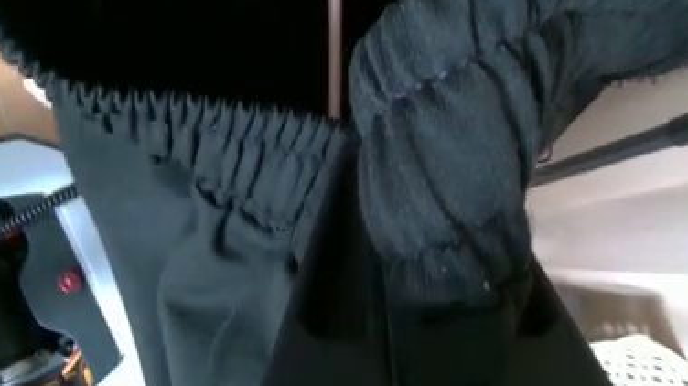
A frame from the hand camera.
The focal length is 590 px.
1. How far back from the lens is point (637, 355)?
111.0 centimetres.
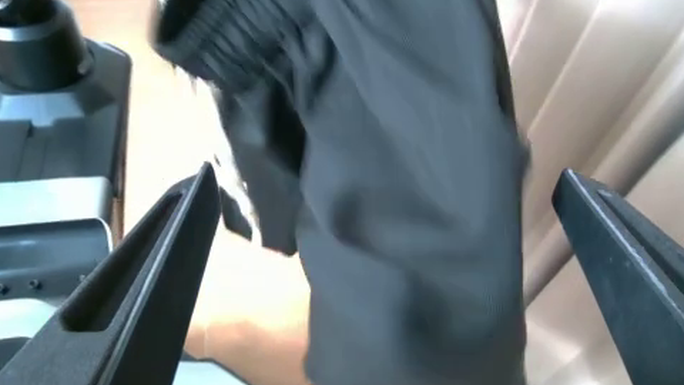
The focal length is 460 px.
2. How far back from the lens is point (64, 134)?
47.1 centimetres.
